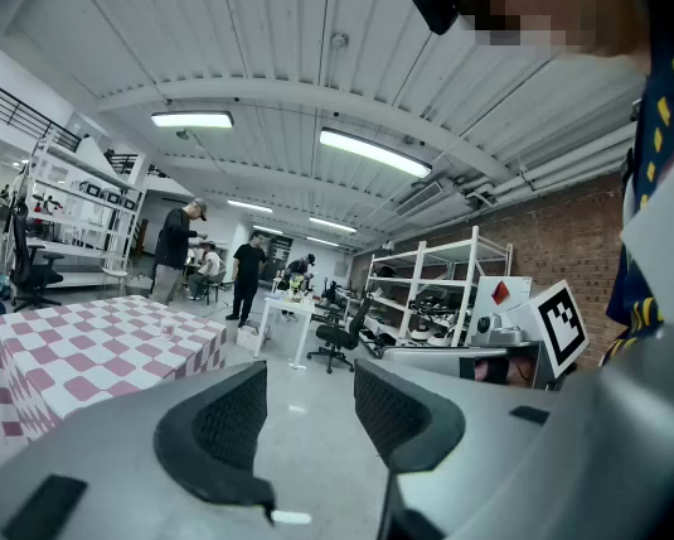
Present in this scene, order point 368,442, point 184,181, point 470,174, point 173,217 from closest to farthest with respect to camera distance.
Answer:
point 368,442, point 173,217, point 470,174, point 184,181

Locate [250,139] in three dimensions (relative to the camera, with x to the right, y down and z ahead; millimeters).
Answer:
(-1239, -1966, 2322)

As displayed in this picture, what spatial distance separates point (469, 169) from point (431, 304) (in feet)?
5.92

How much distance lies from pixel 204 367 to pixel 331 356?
208.6cm

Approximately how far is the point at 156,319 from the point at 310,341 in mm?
2818

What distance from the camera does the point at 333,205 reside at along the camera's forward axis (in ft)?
14.55

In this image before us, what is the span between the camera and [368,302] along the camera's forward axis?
2.54 m

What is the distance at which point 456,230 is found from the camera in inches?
115.36

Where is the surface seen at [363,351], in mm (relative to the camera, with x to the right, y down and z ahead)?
(513, 1504, 3391)

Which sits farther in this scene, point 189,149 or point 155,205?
point 155,205

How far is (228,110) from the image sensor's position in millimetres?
1721

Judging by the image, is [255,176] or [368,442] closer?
[368,442]

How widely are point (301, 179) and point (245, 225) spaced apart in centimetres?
276.5

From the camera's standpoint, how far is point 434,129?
1.57m

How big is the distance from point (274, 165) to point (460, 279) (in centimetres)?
356.9

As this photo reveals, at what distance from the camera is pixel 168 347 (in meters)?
0.48

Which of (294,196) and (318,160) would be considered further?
(294,196)

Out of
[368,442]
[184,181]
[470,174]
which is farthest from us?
[184,181]

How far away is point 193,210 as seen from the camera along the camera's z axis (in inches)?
67.55

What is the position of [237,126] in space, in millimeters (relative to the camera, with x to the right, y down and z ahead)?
(-1315, -2007, 2043)

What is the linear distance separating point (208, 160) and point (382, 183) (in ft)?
11.04

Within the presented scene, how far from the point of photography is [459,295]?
2.60 m

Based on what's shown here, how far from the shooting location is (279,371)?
1948 mm
